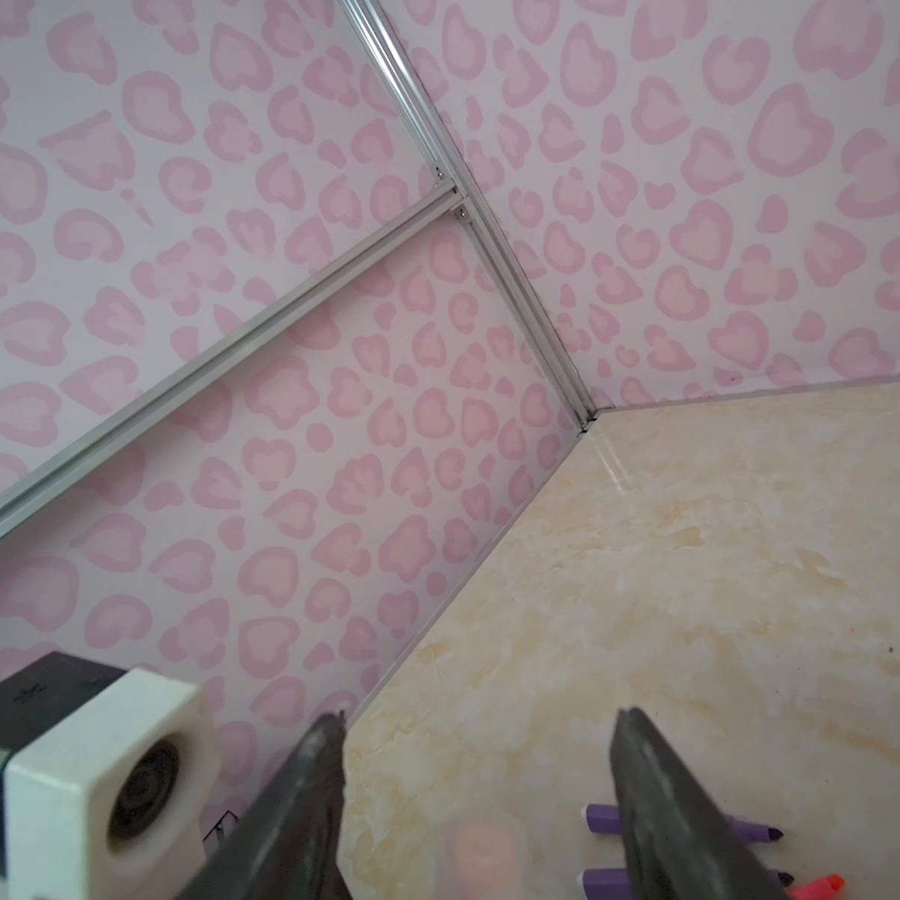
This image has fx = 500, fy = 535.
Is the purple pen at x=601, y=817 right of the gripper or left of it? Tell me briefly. Right, that's it.
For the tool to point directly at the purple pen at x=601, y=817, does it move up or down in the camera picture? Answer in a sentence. Shift down.
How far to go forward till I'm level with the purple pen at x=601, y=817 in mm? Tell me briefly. 135 mm ahead.
